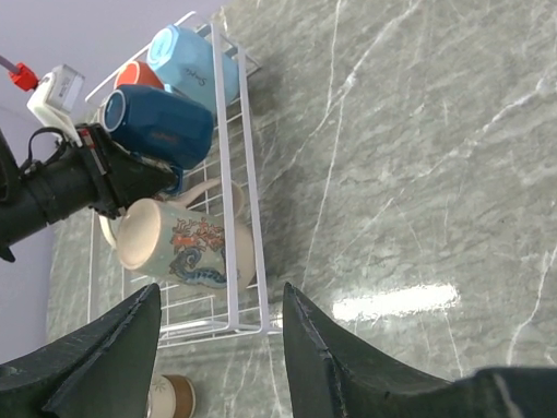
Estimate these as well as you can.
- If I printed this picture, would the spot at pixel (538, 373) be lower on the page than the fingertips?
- Yes.
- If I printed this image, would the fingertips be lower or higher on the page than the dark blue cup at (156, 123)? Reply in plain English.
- In the image, the fingertips appear lower than the dark blue cup at (156, 123).
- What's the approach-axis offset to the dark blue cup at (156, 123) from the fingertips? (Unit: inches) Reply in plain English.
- Along where the gripper points, the separation between its tips and the dark blue cup at (156, 123) is 12.5 in.
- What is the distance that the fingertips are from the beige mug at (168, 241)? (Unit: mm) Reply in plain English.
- The beige mug at (168, 241) sits 272 mm from the gripper's fingertips.
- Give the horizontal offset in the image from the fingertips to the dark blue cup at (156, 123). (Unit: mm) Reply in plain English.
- To be in line with the dark blue cup at (156, 123), the fingertips should slide 83 mm left.
